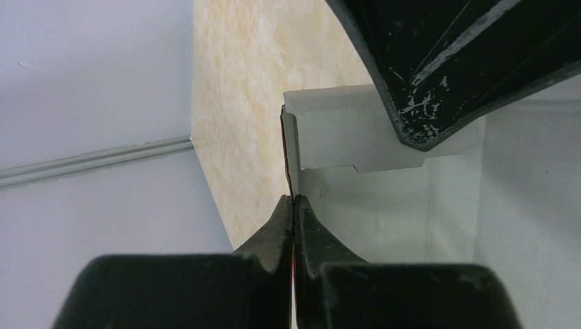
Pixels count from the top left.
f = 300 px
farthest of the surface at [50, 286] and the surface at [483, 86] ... The surface at [50, 286].
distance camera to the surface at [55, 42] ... 434 millimetres.
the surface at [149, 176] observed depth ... 697 millimetres.
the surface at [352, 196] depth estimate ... 168 millimetres.
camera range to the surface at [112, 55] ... 488 millimetres.
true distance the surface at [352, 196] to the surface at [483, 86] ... 98 millimetres.
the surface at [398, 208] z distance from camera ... 172 millimetres.
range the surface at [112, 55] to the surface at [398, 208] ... 527 millimetres.
